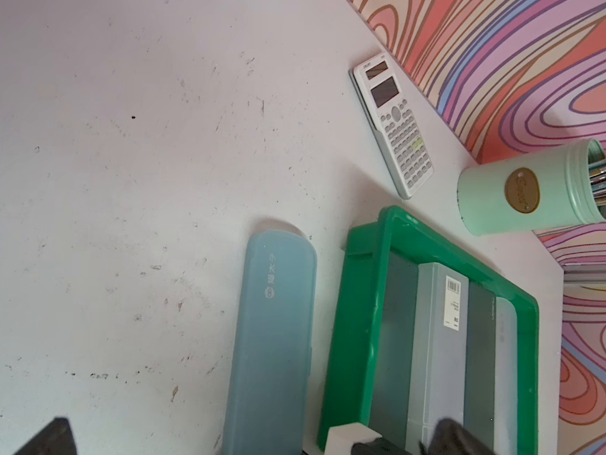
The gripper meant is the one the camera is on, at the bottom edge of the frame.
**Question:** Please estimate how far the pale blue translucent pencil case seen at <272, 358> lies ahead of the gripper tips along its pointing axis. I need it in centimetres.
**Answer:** 18.1 centimeters

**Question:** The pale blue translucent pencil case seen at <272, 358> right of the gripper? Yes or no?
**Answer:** Yes

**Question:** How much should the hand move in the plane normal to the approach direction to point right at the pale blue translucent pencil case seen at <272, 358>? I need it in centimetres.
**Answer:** 2.0 centimeters to the right; 15.2 centimeters down

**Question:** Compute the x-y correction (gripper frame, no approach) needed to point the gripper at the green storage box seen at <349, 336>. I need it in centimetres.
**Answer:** 9.9 centimeters to the right; 16.2 centimeters down

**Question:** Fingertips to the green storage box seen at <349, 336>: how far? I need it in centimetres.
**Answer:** 29.0 centimeters

